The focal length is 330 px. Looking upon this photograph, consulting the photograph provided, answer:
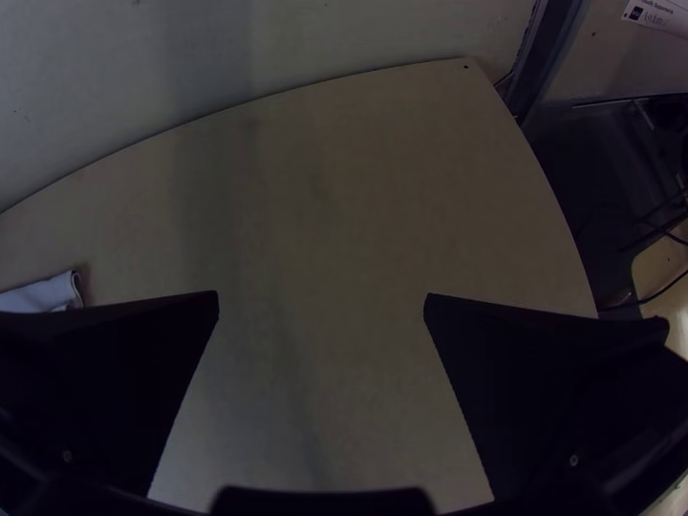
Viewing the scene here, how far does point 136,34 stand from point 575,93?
76.7 centimetres

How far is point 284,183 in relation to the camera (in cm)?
33.7

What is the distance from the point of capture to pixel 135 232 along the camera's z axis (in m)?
0.333

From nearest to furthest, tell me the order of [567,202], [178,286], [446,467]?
[446,467] → [178,286] → [567,202]

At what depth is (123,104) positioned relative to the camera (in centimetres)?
32.3

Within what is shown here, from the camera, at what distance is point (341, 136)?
1.144ft

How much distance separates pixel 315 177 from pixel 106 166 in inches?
12.26

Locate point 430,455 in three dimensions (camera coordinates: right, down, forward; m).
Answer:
(0.082, 0.186, 0.260)

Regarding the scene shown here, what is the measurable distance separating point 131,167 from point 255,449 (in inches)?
14.75

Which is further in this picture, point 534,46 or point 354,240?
point 534,46

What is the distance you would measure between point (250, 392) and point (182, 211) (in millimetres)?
209

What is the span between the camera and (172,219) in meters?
0.335

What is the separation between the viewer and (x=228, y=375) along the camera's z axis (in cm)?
28.9

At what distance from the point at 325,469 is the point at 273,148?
0.341 meters

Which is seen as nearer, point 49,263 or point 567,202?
point 49,263

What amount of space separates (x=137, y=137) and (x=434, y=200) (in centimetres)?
41.3

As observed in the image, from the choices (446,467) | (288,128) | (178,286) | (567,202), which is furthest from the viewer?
(567,202)

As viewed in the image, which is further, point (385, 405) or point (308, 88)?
point (308, 88)

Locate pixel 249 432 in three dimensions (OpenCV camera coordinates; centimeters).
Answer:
(-8.5, 16.9, 27.3)

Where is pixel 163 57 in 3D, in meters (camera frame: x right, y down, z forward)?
(-0.207, -0.226, 0.284)

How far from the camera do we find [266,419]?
0.276 meters

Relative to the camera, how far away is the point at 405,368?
0.283m

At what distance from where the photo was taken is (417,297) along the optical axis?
11.77 inches
